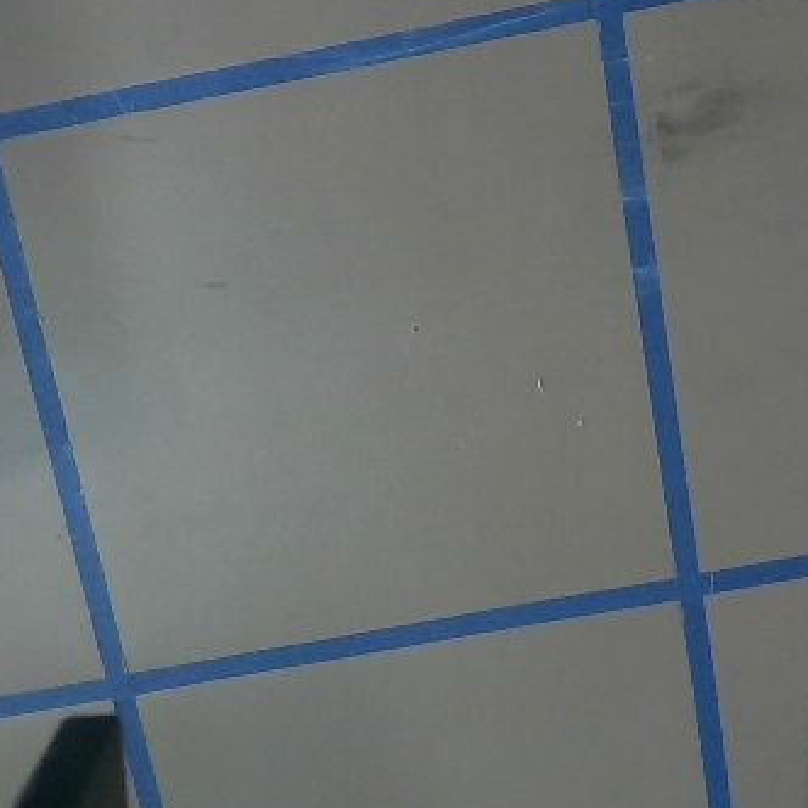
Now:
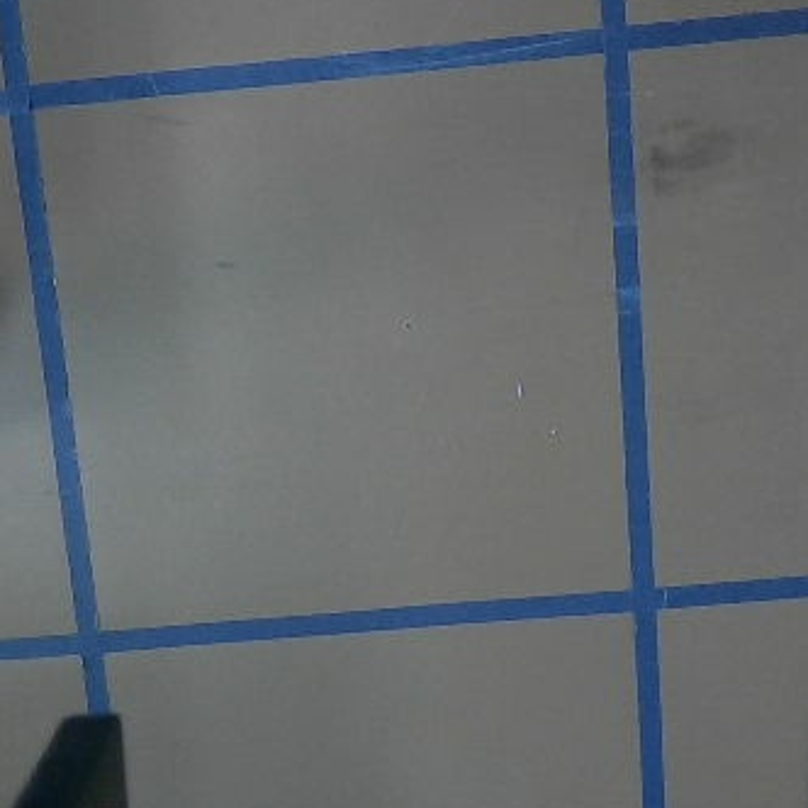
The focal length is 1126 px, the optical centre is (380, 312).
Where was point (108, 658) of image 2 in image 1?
[140, 700]
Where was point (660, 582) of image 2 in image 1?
[705, 567]
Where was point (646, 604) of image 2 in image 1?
[692, 591]
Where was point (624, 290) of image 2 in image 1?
[640, 269]
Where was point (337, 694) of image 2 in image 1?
[380, 714]
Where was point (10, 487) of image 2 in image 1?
[19, 537]
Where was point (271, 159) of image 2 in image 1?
[252, 168]
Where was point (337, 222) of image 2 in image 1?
[329, 228]
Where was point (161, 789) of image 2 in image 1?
out of view
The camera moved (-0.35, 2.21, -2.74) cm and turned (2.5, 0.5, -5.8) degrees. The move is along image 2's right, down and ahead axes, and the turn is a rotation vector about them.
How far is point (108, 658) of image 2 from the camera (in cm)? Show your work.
Match in image 1: (140, 700)
Lens distortion: small
With the camera's turn undone = (140, 700) rotated by (-2.5, -0.5, 5.8) degrees = (85, 729)
Parallax in y = 729 − 658 = 71 px
Pixels from centre = 729 − 312 = 417 px
Depth = (focal length × move down − pixels from centre × move ahead) / parallax = (1126 × 2.21 − 417 × (-2.74)) / 71 = (2488.46 − (-1142.58)) / 71 = 3631.04 / 71 = 51.1 cm
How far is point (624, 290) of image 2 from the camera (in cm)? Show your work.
Match in image 1: (640, 269)
Lens distortion: small
With the camera's turn undone = (640, 269) rotated by (-2.5, -0.5, 5.8) degrees = (630, 344)
Parallax in y = 344 − 290 = 54 px
Pixels from centre = 344 − 312 = 32 px
Depth = (focal length × move down − pixels from centre × move ahead) / parallax = (1126 × 2.21 − 32 × (-2.74)) / 54 = (2488.46 − (-87.68)) / 54 = 2576.14 / 54 = 47.7 cm
